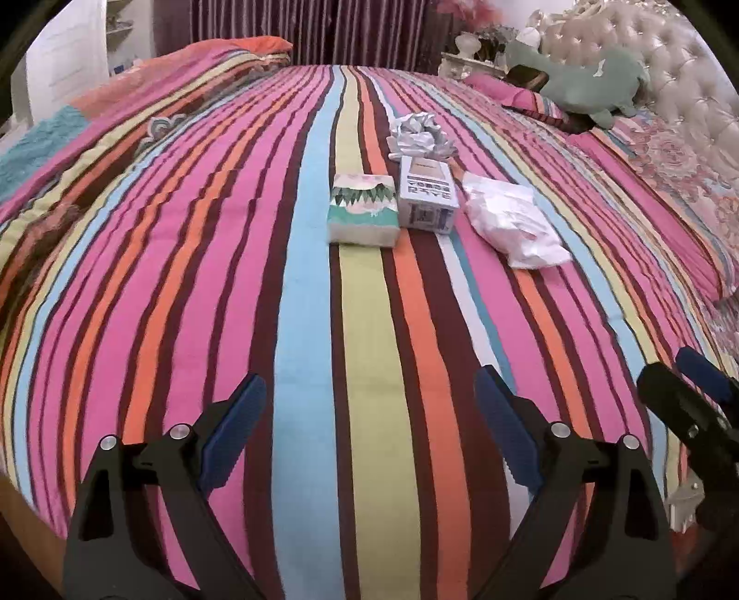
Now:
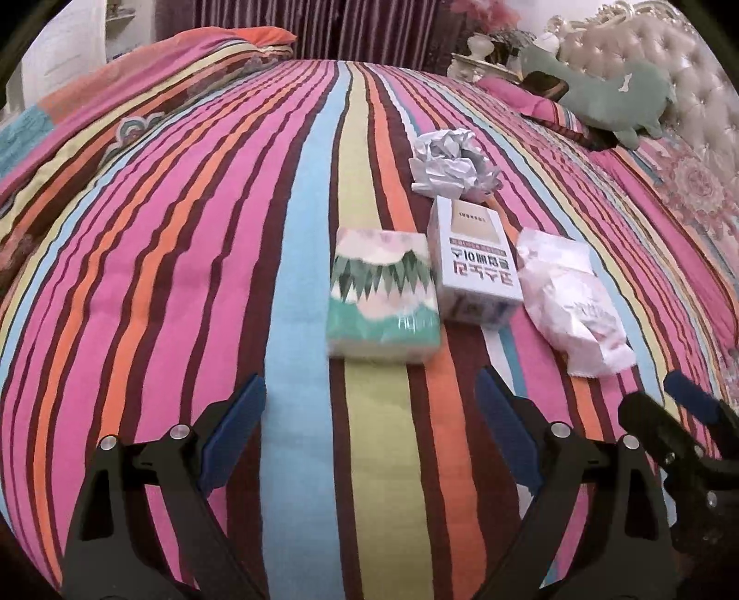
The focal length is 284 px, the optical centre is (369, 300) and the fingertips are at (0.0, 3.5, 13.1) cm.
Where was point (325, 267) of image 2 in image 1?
[326, 200]
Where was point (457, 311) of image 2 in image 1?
[414, 218]
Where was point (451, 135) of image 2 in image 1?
[414, 116]
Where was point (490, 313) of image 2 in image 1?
[437, 219]
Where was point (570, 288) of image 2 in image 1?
[500, 203]
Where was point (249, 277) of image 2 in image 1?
[275, 208]
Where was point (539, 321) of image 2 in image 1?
[479, 227]
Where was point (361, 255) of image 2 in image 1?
[349, 186]
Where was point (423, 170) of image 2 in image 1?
[396, 143]
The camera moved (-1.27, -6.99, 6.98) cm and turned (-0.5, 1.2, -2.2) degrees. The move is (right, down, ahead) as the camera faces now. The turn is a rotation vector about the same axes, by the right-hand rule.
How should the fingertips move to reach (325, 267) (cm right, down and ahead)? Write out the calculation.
In image 1: (326, 200)
Lens distortion: too large to triangulate
Estimated depth: about 16.2 cm
Right of the camera = (x - centre x) * depth / focal length = (325 - 369) * 16.2 / 284 = -2.5 cm
Down from the camera = (y - centre y) * depth / focal length = (267 - 300) * 16.2 / 284 = -1.9 cm
From the fingertips = (right, down, depth) - fingertips = (-2.5, -1.9, 16.2) - (0.0, 3.5, 13.1) = (-2.5, -5.4, 3.1) cm
If I closed now, would that point be between the fingertips? no
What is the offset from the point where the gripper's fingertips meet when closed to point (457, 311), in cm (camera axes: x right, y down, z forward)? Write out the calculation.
In image 1: (414, 218)
Lens distortion: small
With the camera's turn undone = (414, 218) rotated by (0.5, -1.2, 2.2) degrees = (411, 217)
Disparity in y = 217 - 311 = -94 px
Pixels from centre = 217 - 300 = -83 px
Depth = (focal length * move down - pixels from centre * move ahead) / disparity = (284 * (-6.99) - (-83) * 6.98) / (-94) = (-1985.16 - (-579.34)) / (-94) = -1405.82 / (-94) = 15.0 cm
Right of the camera: about 4.8 cm
Down from the camera: about 0.6 cm
From the fingertips = (right, down, depth) - fingertips = (4.8, 0.6, 15.0) - (0.0, 3.5, 13.1) = (4.8, -2.9, 1.9) cm
If I closed now, would that point be between the fingertips? no
